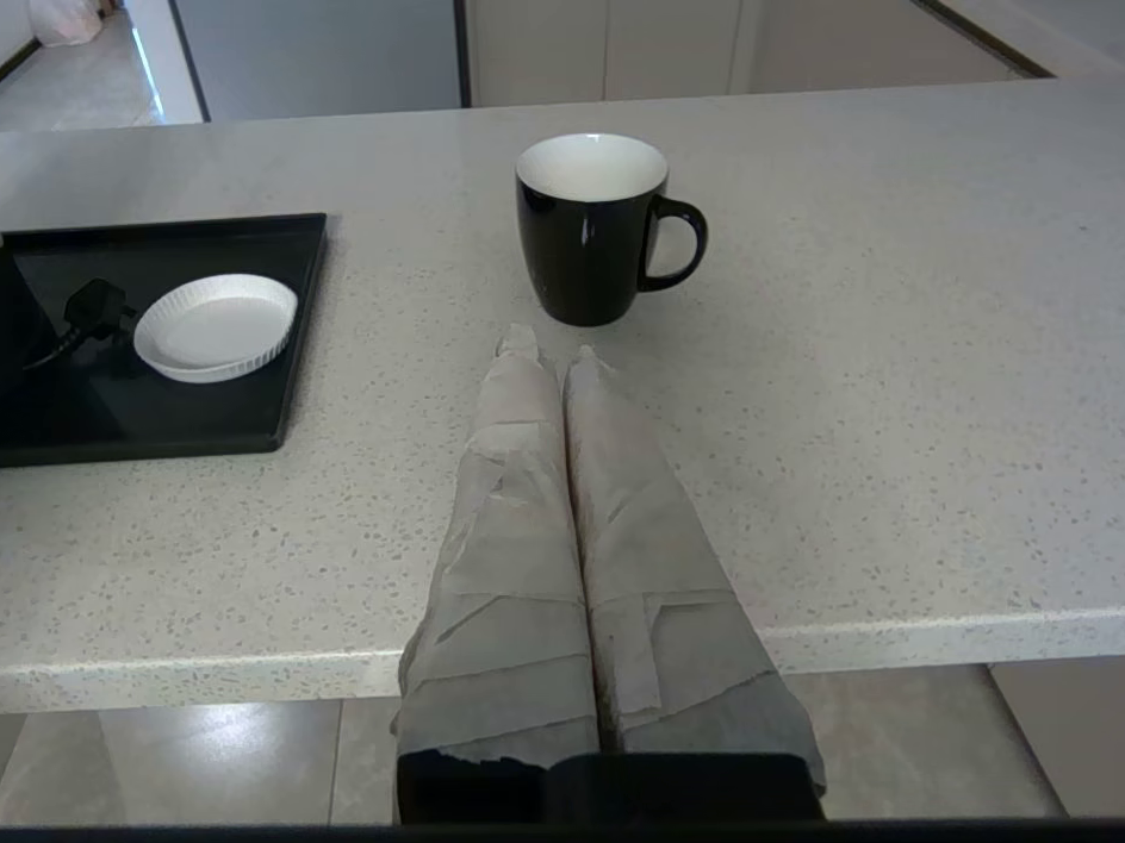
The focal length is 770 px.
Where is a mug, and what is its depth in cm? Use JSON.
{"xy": [594, 225], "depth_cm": 42.7}
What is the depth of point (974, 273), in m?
0.516
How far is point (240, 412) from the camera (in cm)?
43.6
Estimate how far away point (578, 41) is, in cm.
182.3
